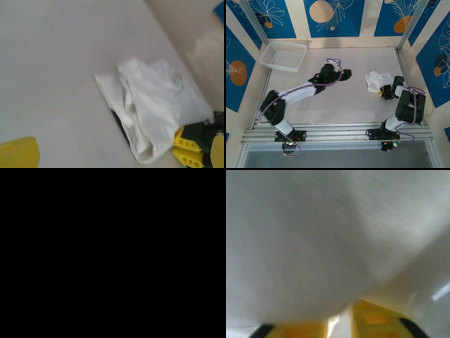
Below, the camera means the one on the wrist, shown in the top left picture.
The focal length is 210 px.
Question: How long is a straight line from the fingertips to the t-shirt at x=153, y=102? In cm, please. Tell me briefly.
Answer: The t-shirt at x=153, y=102 lies roughly 27.4 centimetres from the fingertips.

